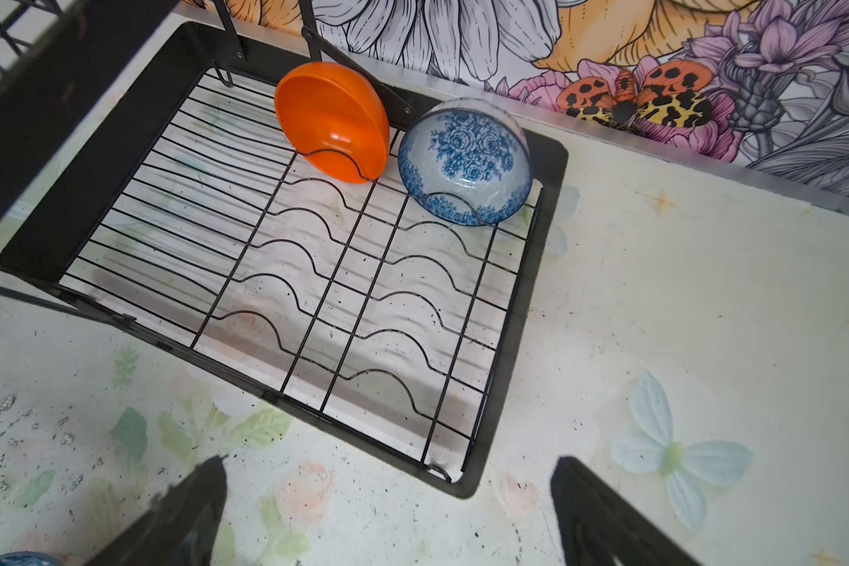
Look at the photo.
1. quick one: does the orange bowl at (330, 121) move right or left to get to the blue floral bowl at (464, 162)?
right
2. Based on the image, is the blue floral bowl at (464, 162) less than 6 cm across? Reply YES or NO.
NO
